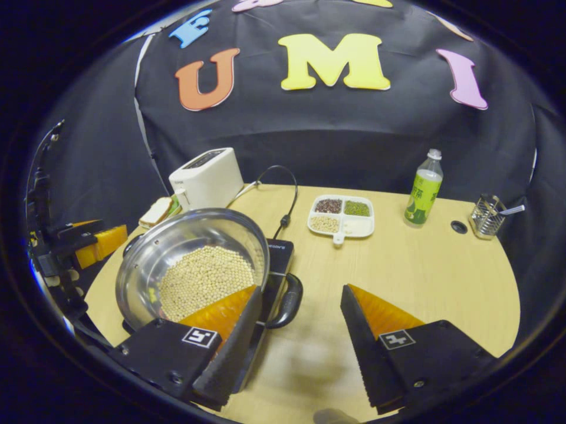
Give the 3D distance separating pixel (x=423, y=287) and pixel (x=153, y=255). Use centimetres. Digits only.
51.3
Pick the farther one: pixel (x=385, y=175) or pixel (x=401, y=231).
pixel (x=385, y=175)
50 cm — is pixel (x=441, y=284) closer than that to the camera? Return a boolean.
true
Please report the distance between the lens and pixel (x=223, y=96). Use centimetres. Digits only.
55.7
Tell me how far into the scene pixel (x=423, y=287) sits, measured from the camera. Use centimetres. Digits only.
25.5
